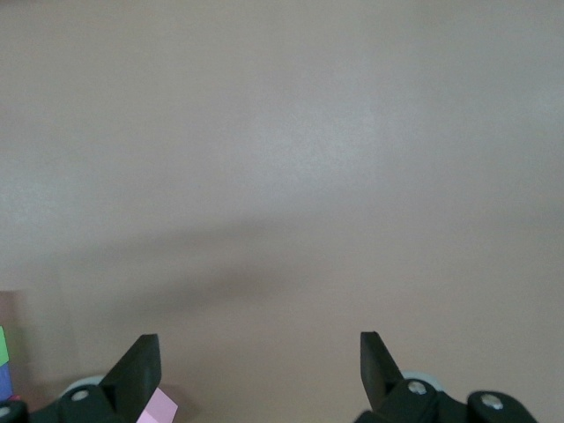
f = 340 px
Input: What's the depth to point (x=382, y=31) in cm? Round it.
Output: Approximately 53 cm.
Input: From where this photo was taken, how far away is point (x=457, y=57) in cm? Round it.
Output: About 54 cm.
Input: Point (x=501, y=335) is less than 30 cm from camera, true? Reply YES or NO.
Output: NO
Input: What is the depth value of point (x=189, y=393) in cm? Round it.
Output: I'd estimate 58 cm.
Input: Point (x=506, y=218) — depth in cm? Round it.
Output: It's about 57 cm away.
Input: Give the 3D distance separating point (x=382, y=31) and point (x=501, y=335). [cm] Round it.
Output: Just about 55 cm.
